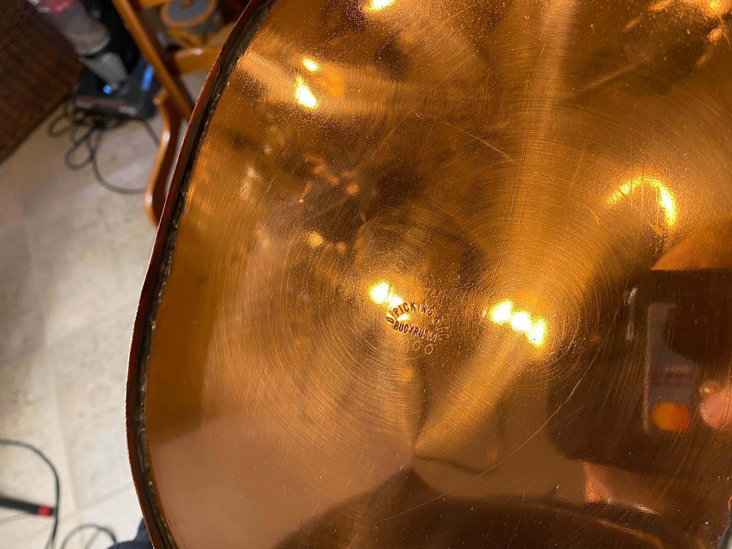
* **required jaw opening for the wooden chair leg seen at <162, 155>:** 0.05 m
